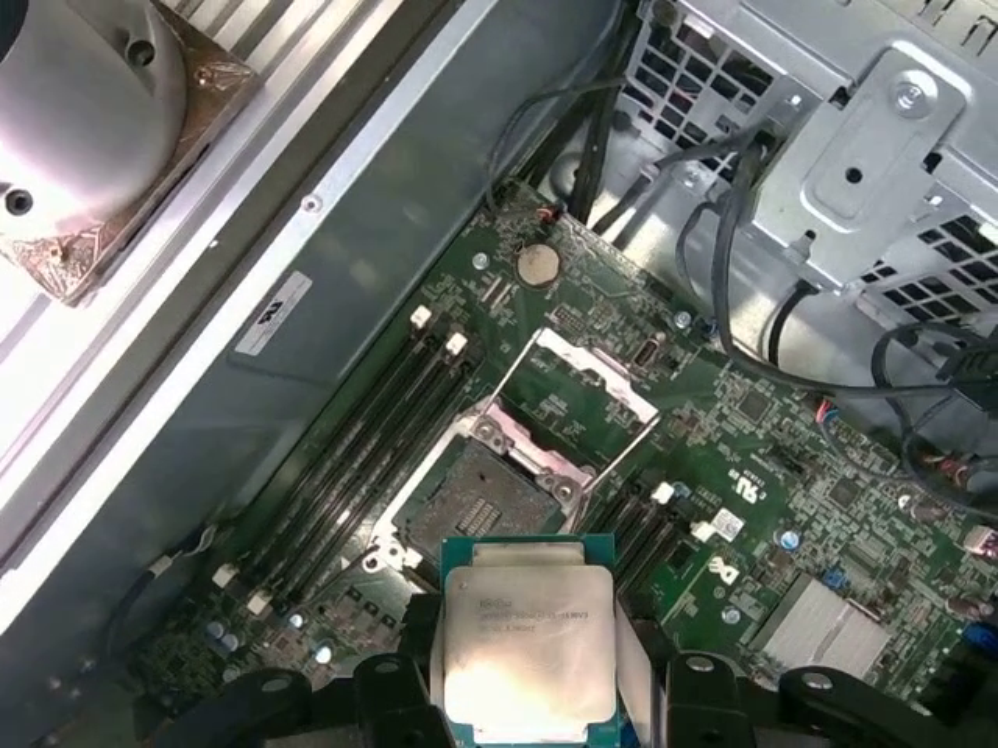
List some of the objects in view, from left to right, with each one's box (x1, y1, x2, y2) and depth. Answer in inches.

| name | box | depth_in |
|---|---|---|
| black cable | [101, 569, 157, 659] | 9.5 |
| green motherboard | [133, 185, 992, 706] | 11.7 |
| black RAM slot | [248, 344, 432, 581] | 11.6 |
| black RAM slot | [270, 357, 446, 586] | 11.4 |
| black RAM slot | [288, 366, 469, 603] | 11.5 |
| black cable | [485, 78, 627, 217] | 10.5 |
| black cable | [568, 3, 641, 223] | 12.2 |
| black cable | [593, 123, 764, 234] | 10.6 |
| black RAM slot | [618, 519, 680, 591] | 11.1 |
| black cable | [675, 201, 719, 296] | 12.1 |
| black cable | [711, 143, 951, 399] | 9.1 |
| black cable | [767, 279, 819, 366] | 11.9 |
| black cable | [870, 321, 998, 520] | 11.0 |

